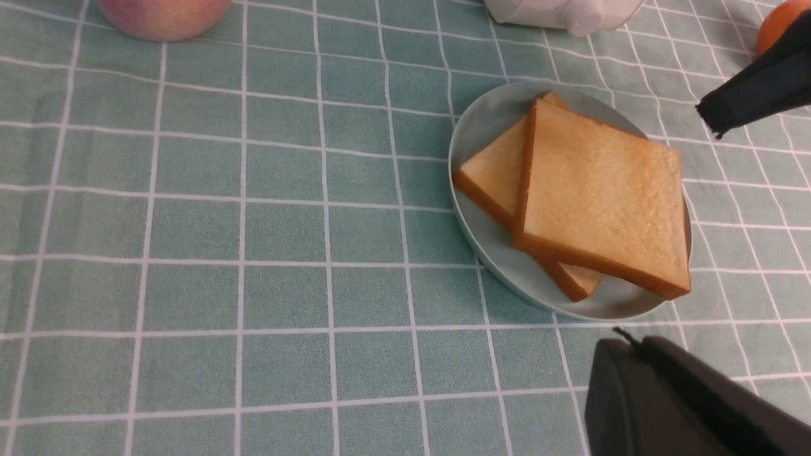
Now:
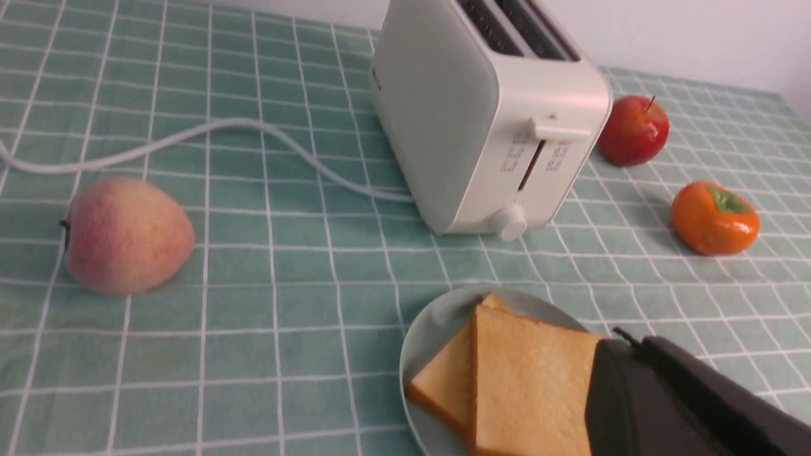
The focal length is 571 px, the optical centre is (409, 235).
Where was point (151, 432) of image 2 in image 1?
[193, 182]
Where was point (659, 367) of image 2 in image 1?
on the gripper
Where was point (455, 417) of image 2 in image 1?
[502, 206]
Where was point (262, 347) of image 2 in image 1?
[306, 116]
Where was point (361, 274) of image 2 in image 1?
[412, 56]
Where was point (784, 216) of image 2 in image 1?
out of view
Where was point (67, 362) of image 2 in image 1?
[103, 102]
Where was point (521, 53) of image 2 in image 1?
out of view
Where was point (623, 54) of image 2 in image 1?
out of view
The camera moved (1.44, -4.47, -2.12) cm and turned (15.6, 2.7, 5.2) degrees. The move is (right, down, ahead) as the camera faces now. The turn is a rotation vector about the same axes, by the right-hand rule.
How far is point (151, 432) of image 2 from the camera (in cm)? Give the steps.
Match in image 1: (193, 182)
Lens distortion: small
Without the rotation = (193, 182) rotated by (-15.6, -2.7, -5.2) degrees = (161, 361)
Shift in y = 361 − 432 = -71 px
Pixels from centre = 361 − 235 = 126 px
Depth = (focal length × move down − pixels from centre × move ahead) / shift = (571 × (-4.47) − 126 × (-2.12)) / (-71) = (-2552.37 − (-267.12)) / (-71) = -2285.25 / (-71) = 32.2 cm
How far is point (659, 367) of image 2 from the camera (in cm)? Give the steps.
Match in image 1: it moves with the camera, so can't triangulate
Depth ≈ 10.2 cm
